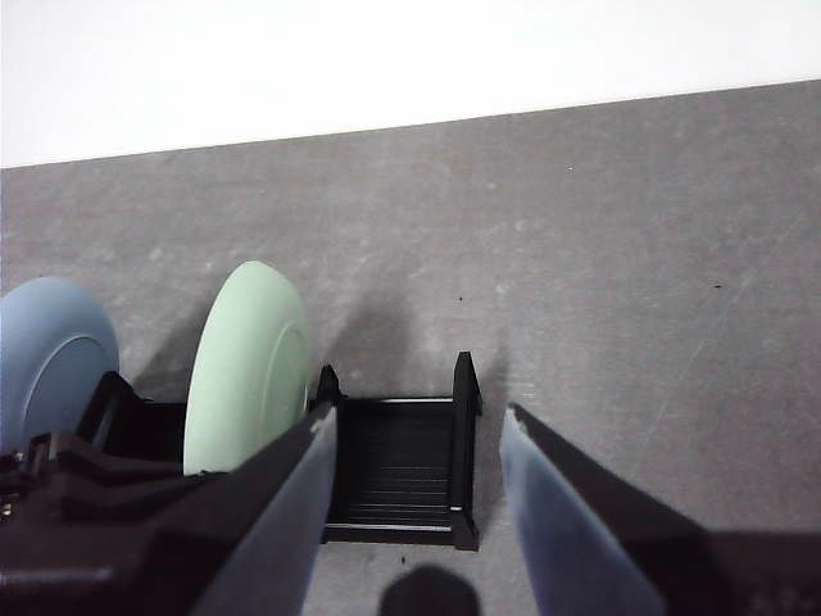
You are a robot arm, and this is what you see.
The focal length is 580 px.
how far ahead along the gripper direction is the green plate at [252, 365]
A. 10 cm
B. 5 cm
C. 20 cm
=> C
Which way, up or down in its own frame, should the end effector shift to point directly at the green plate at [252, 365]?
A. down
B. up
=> A
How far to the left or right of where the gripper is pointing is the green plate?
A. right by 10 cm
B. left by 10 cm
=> B
